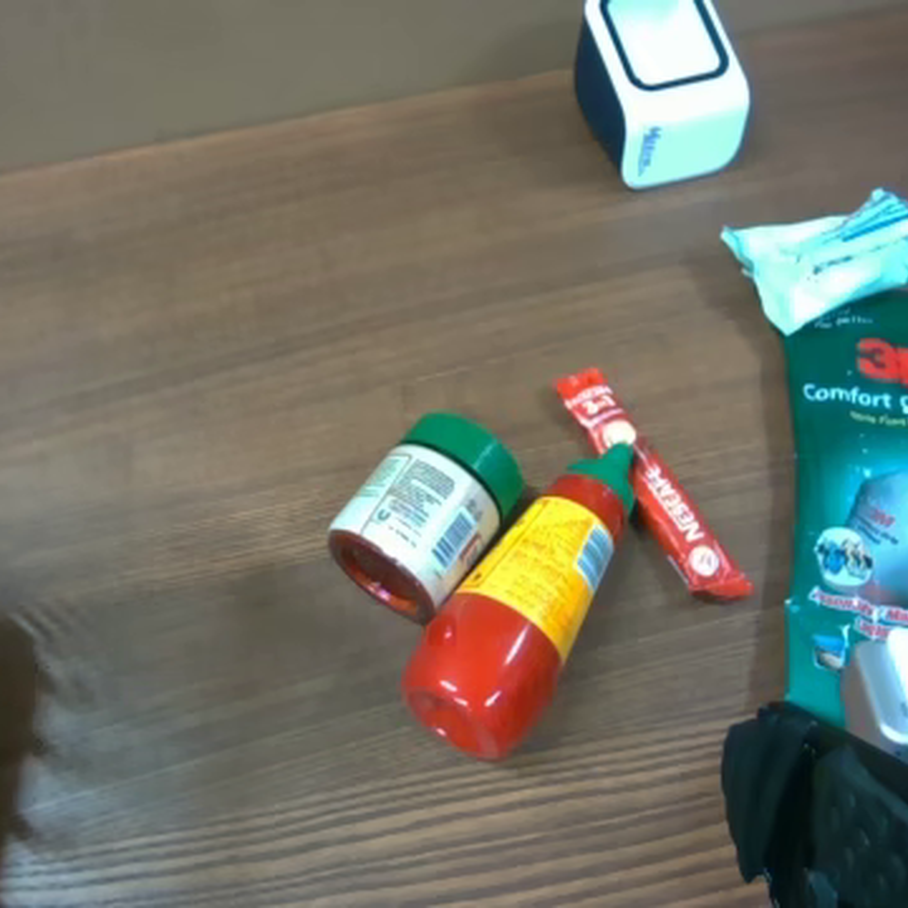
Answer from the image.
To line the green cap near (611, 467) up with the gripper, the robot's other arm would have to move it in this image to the left.
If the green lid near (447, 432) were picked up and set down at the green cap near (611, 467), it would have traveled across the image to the right.
